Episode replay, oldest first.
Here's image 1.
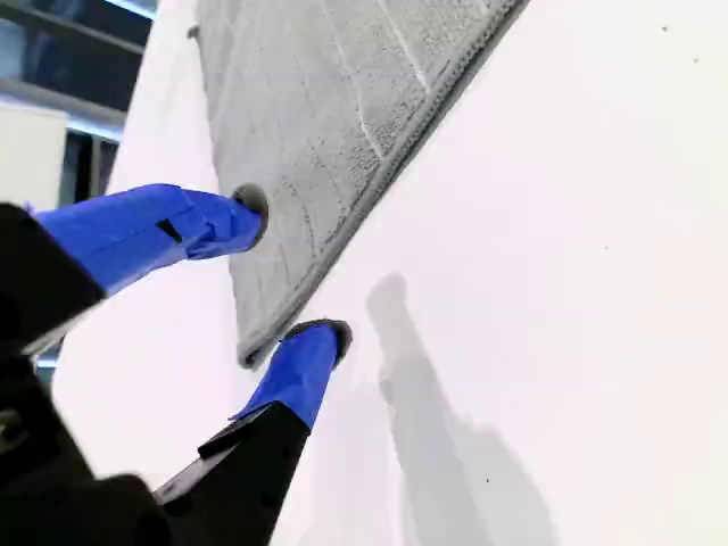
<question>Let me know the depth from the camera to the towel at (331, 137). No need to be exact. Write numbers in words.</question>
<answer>Eight inches.</answer>
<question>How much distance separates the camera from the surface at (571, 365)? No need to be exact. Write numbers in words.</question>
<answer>Five inches.</answer>
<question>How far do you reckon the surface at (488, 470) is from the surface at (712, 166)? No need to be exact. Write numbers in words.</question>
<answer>Three inches.</answer>
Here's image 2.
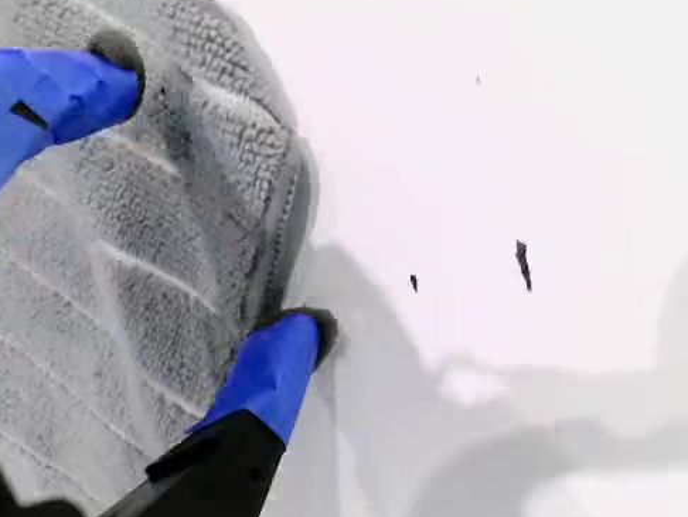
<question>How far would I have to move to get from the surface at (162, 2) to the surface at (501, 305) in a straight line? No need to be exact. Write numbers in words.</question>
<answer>Four inches.</answer>
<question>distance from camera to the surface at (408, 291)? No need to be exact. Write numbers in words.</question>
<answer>Five inches.</answer>
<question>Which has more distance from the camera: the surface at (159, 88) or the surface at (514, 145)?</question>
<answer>The surface at (159, 88).</answer>
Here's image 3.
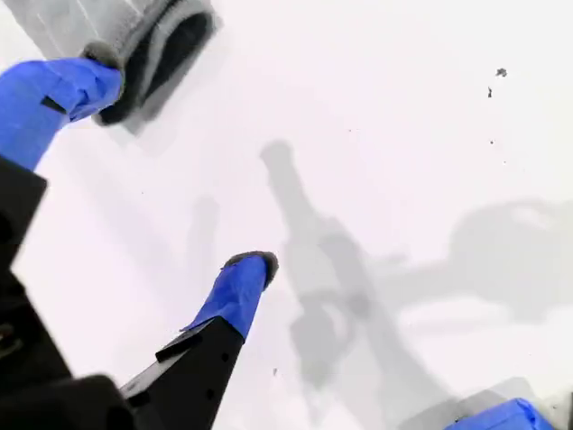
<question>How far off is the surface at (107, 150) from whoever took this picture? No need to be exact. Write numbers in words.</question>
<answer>Eleven inches.</answer>
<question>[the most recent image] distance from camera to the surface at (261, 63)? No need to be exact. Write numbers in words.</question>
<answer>Eight inches.</answer>
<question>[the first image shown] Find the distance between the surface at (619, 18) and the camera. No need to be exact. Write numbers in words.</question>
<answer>Five inches.</answer>
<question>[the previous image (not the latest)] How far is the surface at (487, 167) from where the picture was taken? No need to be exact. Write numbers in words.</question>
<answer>Four inches.</answer>
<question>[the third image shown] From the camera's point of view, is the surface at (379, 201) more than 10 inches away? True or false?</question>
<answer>False.</answer>
